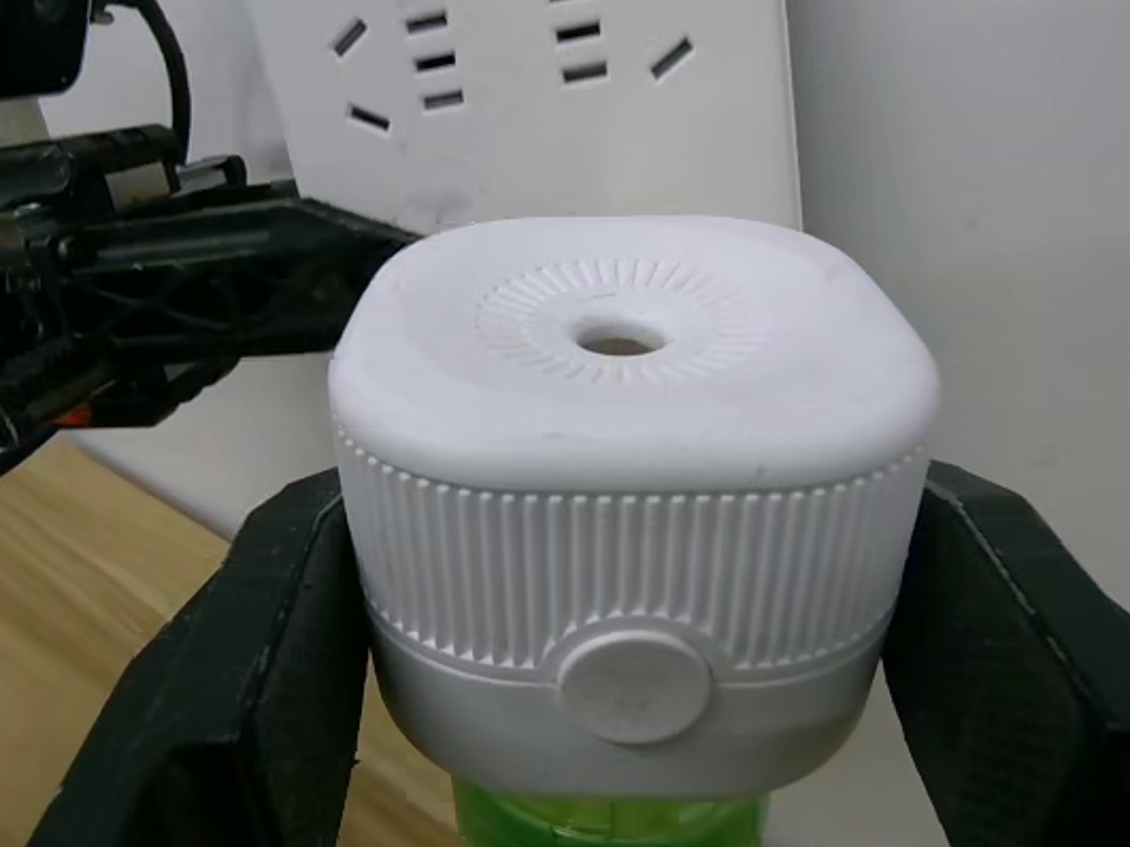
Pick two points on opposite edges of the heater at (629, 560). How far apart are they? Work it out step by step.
True size: about 5.0 cm
Endpoints: (358, 560), (905, 560)
Size in the image = 905 - 358 = 547 px
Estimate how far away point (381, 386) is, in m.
0.070
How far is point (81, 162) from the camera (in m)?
0.158
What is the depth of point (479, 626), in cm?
7.0
